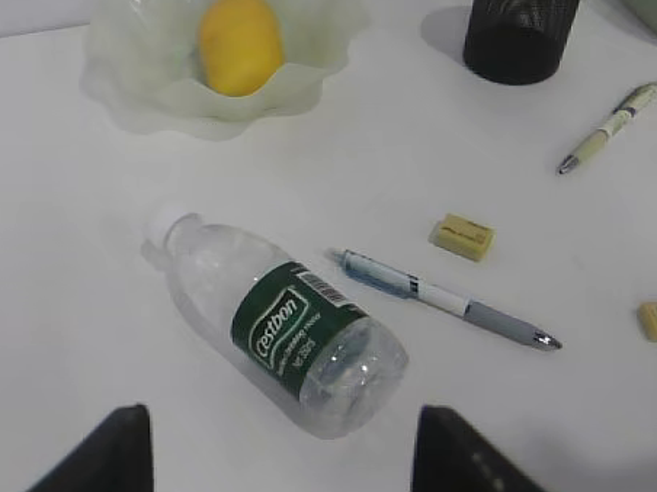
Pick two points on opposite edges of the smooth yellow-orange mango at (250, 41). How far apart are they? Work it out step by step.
Actual size: about 6.3 cm
Edge pixels: (199, 50), (279, 37)
Apparent size = sqrt((279 - 199)^2 + (50 - 37)^2) = 81 px
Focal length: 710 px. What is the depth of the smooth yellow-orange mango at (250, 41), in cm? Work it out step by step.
Depth = focal length * actual size / apparent size = 710 * 6.3 / 81 = 55.2 cm
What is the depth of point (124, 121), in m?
0.559
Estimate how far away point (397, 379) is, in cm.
37.8
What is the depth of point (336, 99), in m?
0.571
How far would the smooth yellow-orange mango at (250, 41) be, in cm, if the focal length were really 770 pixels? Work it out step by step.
Depth = focal length * actual size / apparent size = 770 * 6.3 / 81 = 59.9 cm
